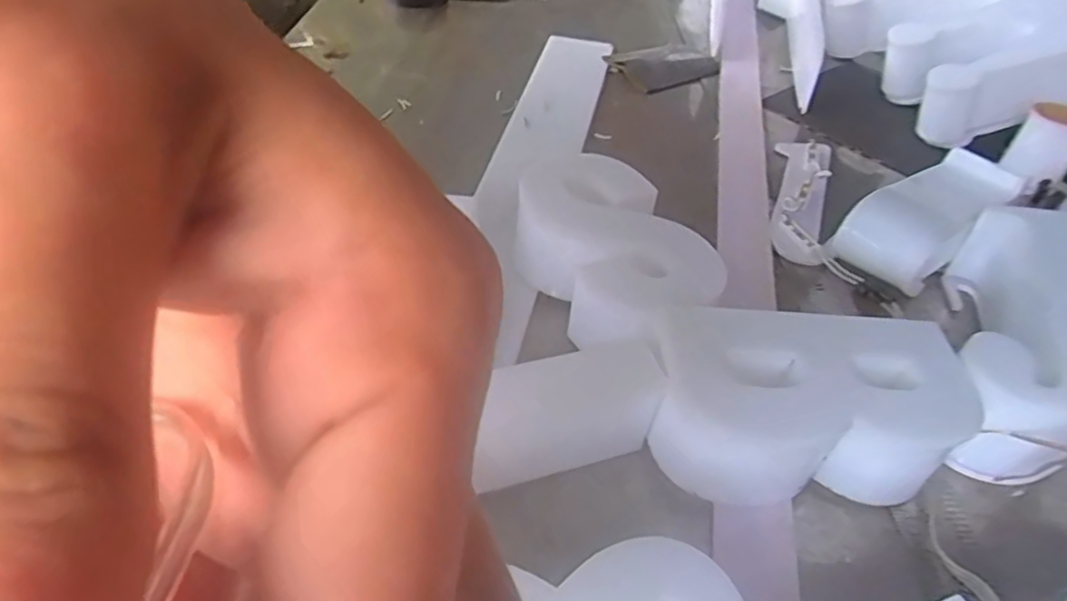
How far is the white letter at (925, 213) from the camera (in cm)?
36.2
